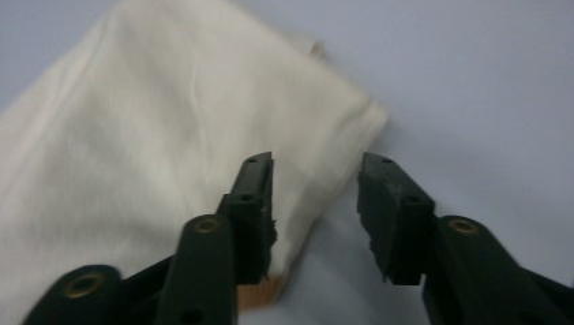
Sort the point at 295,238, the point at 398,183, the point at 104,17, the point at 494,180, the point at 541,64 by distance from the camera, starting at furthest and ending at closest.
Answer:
the point at 104,17
the point at 541,64
the point at 494,180
the point at 295,238
the point at 398,183

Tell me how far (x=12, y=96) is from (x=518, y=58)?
0.272 m

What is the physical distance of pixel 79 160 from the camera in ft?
0.495

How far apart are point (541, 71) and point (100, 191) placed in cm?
22.8

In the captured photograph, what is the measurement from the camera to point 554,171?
12.8 cm

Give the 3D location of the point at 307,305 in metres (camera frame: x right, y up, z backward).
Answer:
(0.008, -0.055, -0.113)

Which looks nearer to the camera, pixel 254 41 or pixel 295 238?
pixel 295 238

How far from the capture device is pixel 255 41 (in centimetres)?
16.4

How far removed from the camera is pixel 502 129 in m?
0.138

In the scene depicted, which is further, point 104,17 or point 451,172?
point 104,17

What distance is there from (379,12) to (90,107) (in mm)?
171

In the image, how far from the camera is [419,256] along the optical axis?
0.073 meters

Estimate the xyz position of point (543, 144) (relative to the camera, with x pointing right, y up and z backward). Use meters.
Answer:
(0.116, 0.008, -0.133)

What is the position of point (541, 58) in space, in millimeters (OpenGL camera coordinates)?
(132, 54, -153)

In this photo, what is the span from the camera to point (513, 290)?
5.2cm

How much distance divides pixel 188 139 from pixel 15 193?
85mm

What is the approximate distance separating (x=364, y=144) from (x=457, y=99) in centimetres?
6.3

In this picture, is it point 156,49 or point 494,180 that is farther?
point 156,49

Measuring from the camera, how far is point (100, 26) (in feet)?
0.583

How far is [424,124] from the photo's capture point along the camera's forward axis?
141 millimetres

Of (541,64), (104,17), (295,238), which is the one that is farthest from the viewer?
(104,17)

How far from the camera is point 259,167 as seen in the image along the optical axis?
0.092m

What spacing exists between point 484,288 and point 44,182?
0.184m
